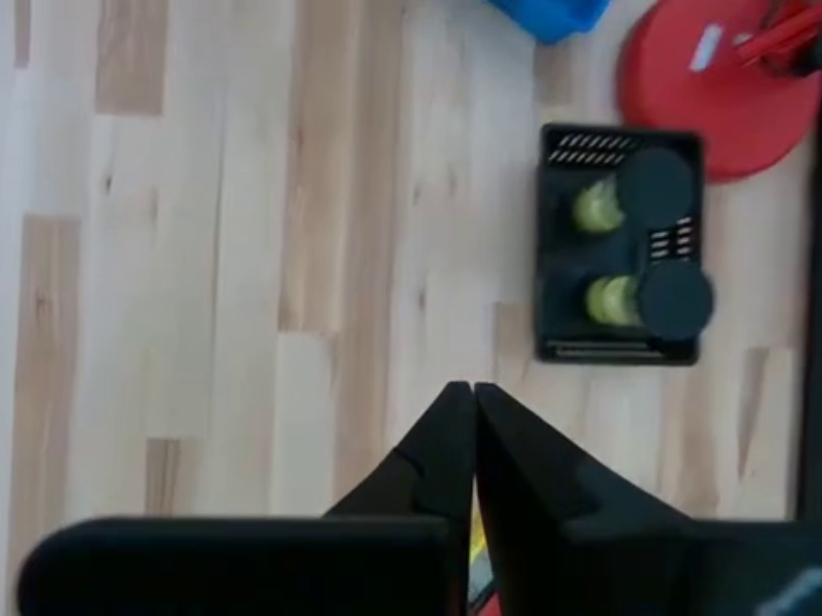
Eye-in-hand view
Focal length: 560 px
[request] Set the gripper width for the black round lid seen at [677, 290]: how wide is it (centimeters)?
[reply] 4.4
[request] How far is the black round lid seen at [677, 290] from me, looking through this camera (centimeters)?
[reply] 31.7
